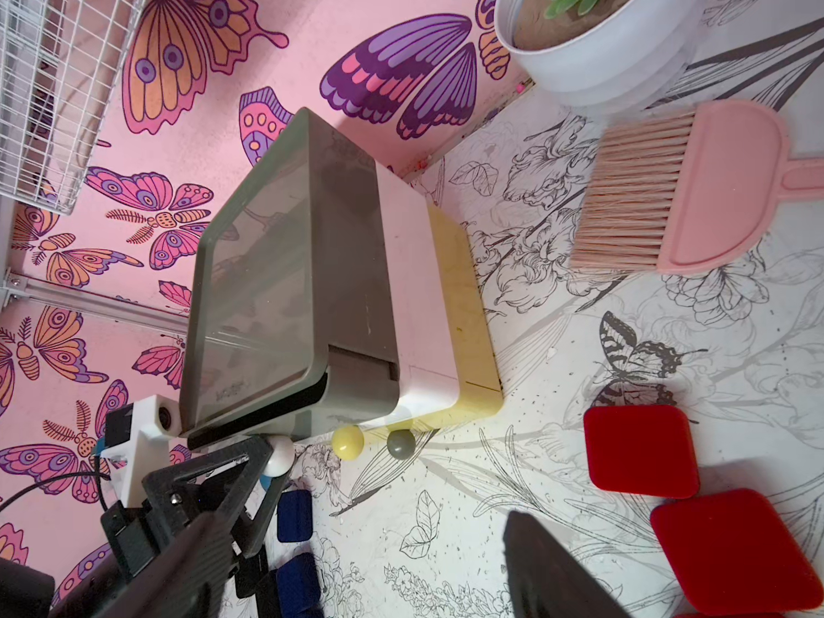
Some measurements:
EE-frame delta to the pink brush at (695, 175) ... Right 235mm, then up 58mm, then forward 222mm.
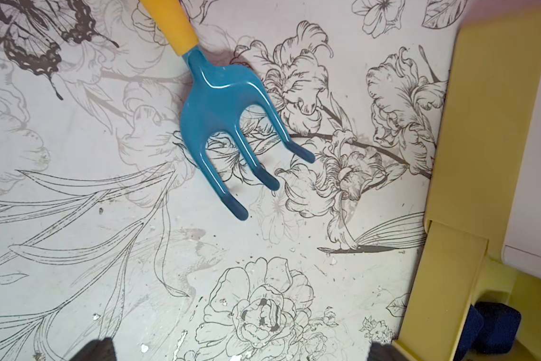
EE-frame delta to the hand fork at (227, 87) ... Left 11mm, then up 40mm, then forward 163mm.
